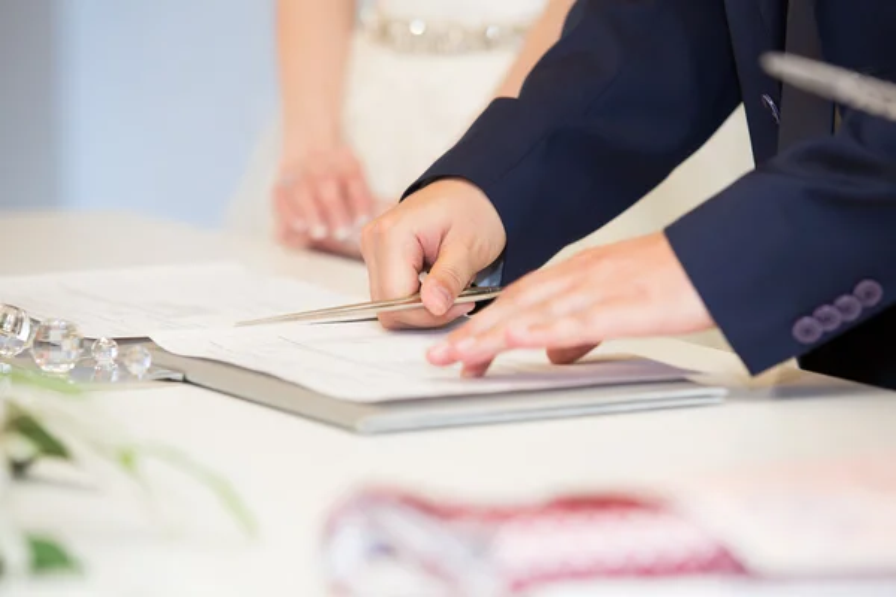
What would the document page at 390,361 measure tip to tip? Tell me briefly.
1.1 ft.
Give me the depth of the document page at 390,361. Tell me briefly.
Close to 4.5 ft.
